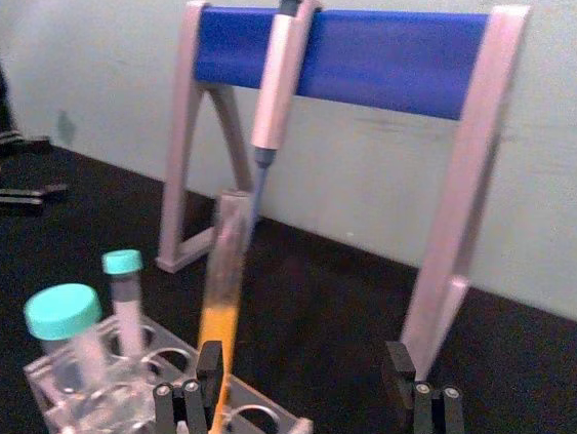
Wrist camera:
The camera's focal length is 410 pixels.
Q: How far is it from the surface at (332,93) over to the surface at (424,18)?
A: 8.2 cm
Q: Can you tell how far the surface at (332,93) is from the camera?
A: 32.1 cm
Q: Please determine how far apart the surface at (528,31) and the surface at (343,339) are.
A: 30.7 cm
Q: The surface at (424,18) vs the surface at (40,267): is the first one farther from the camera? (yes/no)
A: no
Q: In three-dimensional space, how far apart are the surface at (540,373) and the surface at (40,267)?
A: 51.3 cm
